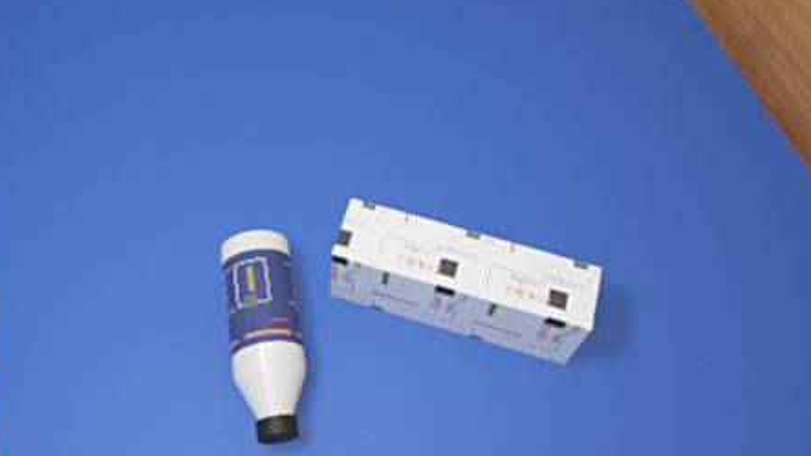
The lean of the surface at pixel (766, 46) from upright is 0°.
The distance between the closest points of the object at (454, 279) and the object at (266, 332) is 0.029 meters.
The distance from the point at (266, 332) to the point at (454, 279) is 0.142 meters.
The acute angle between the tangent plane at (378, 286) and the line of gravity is 0°.
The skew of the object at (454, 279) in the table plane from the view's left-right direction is 15°.
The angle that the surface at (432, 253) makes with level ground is 0°.
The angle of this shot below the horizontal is 61°.
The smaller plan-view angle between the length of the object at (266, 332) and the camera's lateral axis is 78°.
